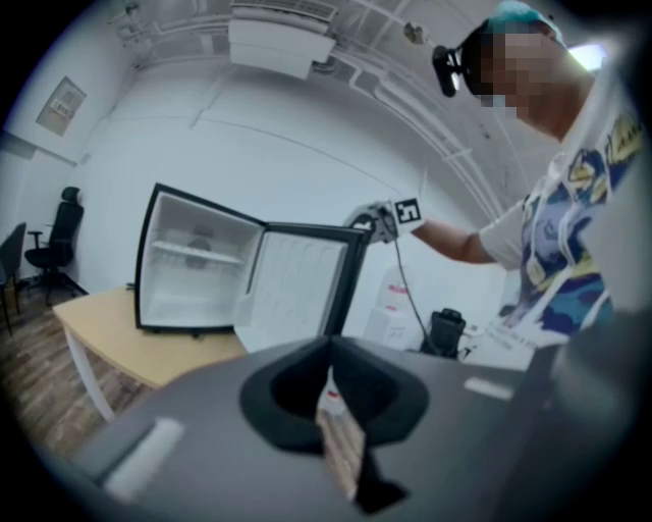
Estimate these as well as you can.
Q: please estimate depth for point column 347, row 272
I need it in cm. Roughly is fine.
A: 29 cm.
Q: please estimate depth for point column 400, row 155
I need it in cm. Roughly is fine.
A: 153 cm.
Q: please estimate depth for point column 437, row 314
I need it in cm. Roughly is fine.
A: 185 cm.
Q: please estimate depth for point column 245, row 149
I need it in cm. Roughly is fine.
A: 106 cm.
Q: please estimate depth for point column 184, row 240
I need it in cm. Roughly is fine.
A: 50 cm.
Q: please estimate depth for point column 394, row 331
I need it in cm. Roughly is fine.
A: 130 cm.
